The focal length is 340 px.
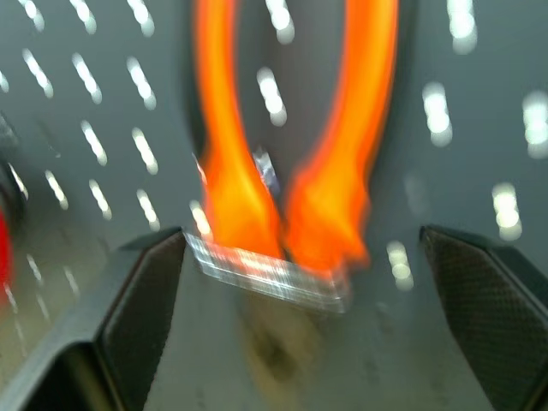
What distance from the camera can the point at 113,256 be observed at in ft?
0.241

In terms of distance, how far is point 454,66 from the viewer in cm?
8.6

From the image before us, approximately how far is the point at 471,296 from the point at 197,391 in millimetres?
120

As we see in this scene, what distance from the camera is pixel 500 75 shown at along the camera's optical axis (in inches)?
3.31

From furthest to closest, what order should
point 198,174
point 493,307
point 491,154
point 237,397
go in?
point 237,397
point 198,174
point 491,154
point 493,307

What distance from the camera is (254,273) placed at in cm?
11.1

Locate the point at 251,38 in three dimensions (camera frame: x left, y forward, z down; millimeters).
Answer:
(5, 98, -49)

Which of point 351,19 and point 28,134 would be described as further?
point 28,134

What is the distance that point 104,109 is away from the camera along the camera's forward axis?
4.53 inches

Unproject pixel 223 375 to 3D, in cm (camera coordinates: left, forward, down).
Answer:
(1.9, 13.7, 6.9)

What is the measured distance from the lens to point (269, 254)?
9.4 centimetres

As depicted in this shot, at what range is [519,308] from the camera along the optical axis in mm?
64

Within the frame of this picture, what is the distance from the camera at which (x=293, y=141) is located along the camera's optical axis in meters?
0.102

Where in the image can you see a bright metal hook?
[266,271]

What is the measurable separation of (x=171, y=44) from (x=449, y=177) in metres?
0.091

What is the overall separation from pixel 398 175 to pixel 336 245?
27 millimetres

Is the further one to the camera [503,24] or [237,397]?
[237,397]

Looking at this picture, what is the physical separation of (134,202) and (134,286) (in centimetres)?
6.5
